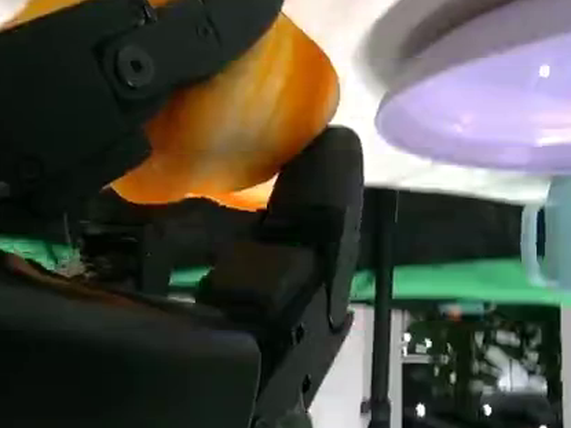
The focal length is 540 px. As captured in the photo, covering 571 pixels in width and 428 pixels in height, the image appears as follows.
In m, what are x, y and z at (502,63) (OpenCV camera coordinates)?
(0.089, -0.062, 0.226)

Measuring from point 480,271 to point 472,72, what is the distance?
2.069ft

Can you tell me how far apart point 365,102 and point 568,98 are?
0.10 meters

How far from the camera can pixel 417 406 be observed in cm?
385.8

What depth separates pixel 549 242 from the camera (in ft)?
1.39

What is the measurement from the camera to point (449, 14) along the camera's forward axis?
0.20 metres

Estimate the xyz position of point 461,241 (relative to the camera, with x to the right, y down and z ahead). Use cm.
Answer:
(25.7, 4.0, 80.7)

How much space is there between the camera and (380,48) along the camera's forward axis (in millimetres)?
227

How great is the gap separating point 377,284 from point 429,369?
335.5cm

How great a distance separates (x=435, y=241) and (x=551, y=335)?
3462mm

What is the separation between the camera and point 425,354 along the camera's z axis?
3.87 meters

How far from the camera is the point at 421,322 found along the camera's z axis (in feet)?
12.77

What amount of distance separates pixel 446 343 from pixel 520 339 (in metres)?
0.49

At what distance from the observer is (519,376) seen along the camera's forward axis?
3.78 m

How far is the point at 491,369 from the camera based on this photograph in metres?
3.81

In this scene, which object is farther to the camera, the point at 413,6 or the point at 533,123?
the point at 533,123

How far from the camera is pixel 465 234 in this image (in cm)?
81.0

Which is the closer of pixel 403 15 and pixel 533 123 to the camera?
pixel 403 15

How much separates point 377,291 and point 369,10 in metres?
0.61

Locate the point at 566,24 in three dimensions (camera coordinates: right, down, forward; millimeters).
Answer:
(76, -52, 148)
